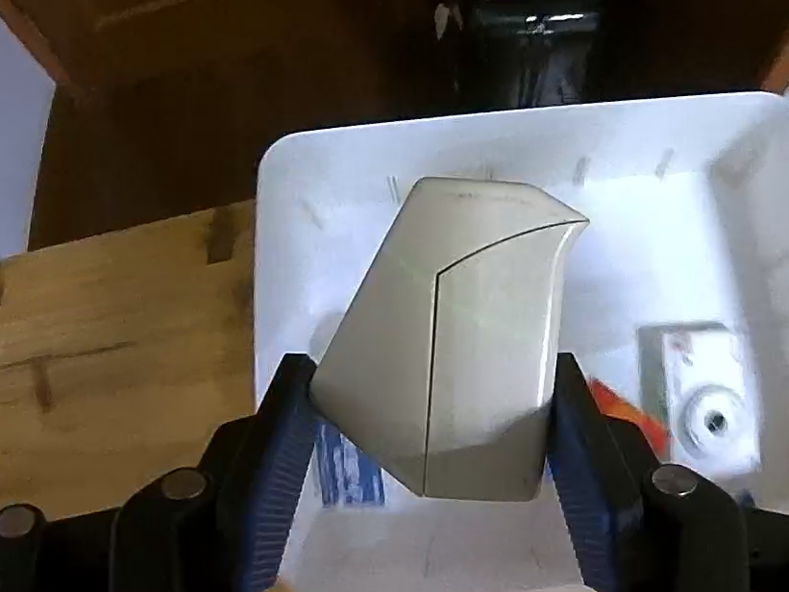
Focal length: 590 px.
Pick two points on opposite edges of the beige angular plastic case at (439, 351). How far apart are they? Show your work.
Actual size ≈ 6.4 cm
Endpoints: (414, 494), (471, 178)
Size in the image = √((471 − 414)² + (494 − 178)²) = 321 px
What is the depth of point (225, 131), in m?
1.160
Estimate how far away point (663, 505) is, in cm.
7.2
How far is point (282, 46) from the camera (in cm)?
124.2
